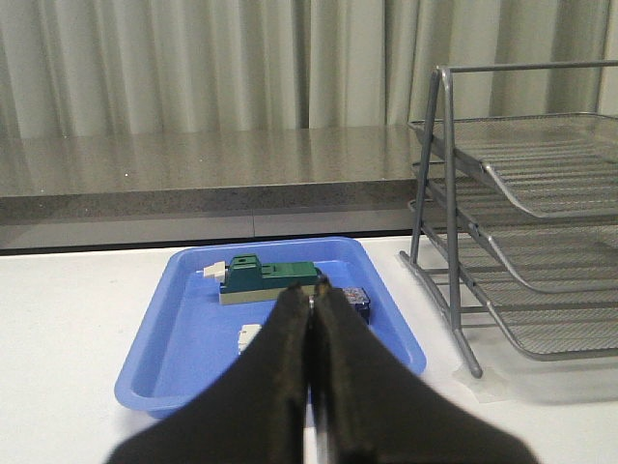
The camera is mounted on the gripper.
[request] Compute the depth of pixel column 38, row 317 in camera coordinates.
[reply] about 57.0 cm
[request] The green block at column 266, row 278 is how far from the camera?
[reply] about 56.8 cm
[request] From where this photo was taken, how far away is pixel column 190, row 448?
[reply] about 6.1 cm
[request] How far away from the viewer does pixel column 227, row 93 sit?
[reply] about 129.6 cm
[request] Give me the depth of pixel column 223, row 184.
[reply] about 75.6 cm
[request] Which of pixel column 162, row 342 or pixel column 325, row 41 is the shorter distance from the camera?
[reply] pixel column 162, row 342
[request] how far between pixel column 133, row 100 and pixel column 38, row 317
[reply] about 83.7 cm
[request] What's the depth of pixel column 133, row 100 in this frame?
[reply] about 127.7 cm
